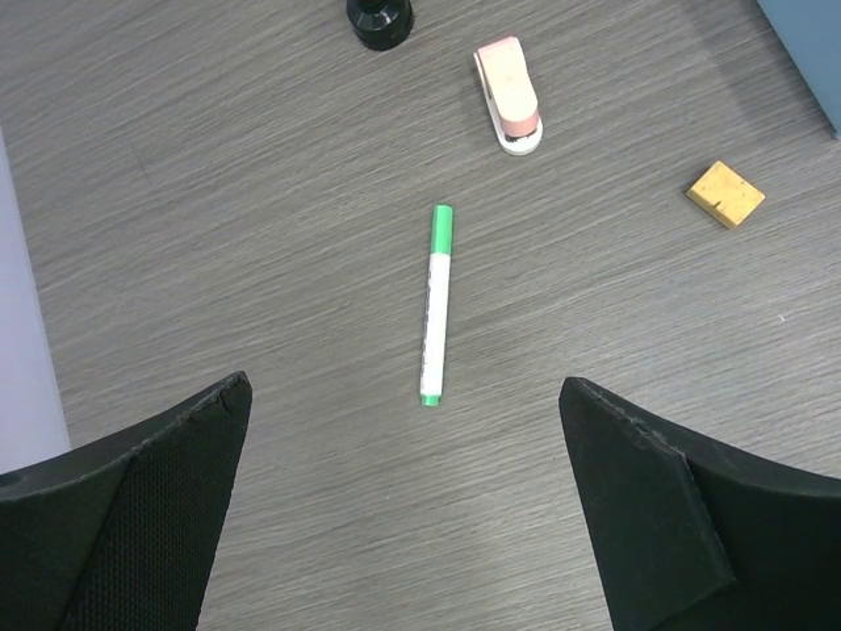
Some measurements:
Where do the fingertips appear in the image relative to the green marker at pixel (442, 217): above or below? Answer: below
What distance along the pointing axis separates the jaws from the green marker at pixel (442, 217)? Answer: 16.8 centimeters
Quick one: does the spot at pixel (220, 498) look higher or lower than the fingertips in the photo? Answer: lower
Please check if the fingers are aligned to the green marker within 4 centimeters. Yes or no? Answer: no
